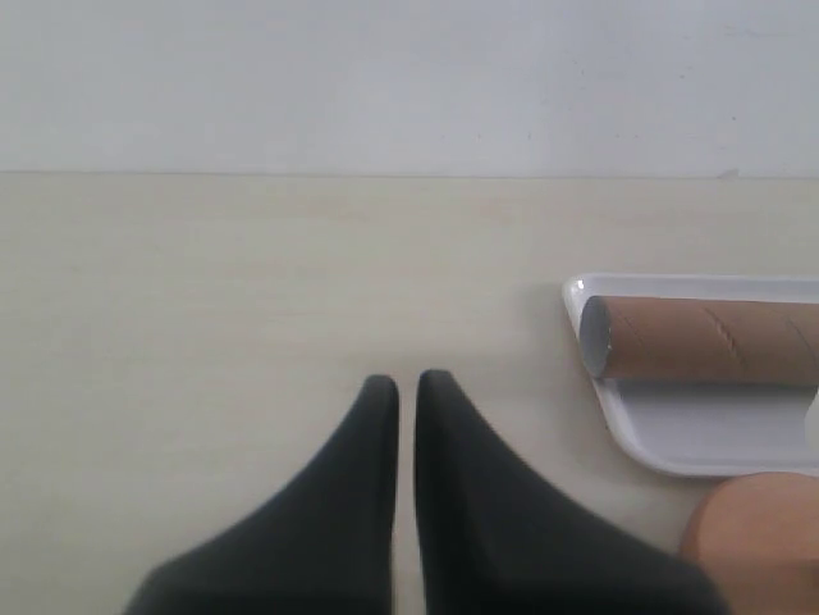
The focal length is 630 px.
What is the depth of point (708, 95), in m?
0.640
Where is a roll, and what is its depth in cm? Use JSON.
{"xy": [649, 338], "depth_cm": 37.5}
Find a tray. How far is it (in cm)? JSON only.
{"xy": [689, 429], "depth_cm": 37.3}
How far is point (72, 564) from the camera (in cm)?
29.6
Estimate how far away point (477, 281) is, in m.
0.508
